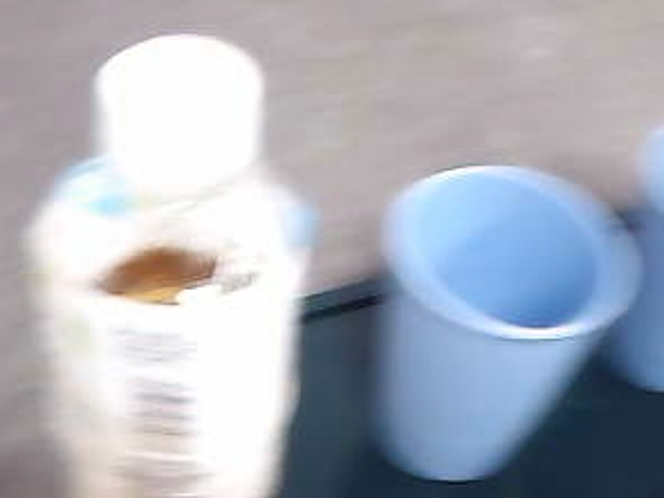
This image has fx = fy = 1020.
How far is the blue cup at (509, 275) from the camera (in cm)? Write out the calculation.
Physical size ~ 12.2 cm
Edge pixels: (498, 468), (516, 168)
Apparent size = sqrt((516 - 498)**2 + (468 - 168)**2) = 301 px
Depth = focal length * physical size / apparent size = 1020 * 12.2 / 301 = 41.3 cm
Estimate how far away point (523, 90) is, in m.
0.609
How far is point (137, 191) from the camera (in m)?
0.214
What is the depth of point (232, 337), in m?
0.245
